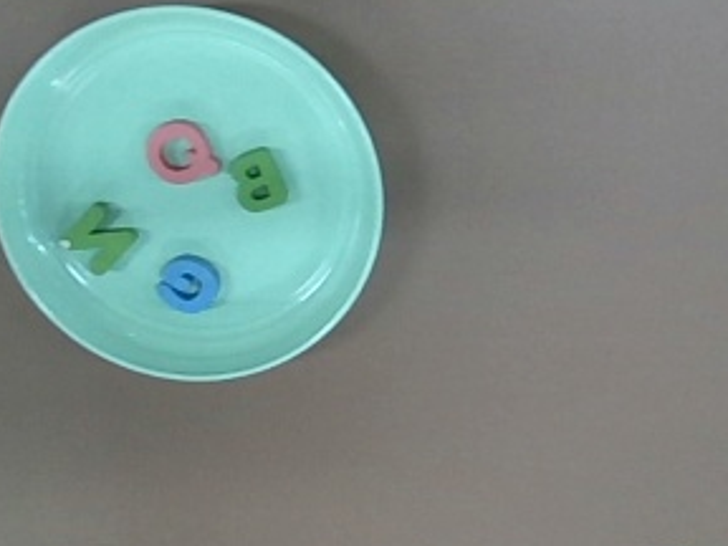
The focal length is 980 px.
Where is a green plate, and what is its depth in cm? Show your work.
Location: (72, 170)
Endpoints: (47, 53), (326, 332)
Size in the image = √((326 − 47)² + (332 − 53)²) = 395 px
True size ≈ 19.7 cm
Depth = focal length × true size / size in the image = 980 × 19.7 / 395 = 48.9 cm
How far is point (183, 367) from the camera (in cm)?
52.6
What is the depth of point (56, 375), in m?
0.554
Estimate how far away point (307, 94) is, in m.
0.497
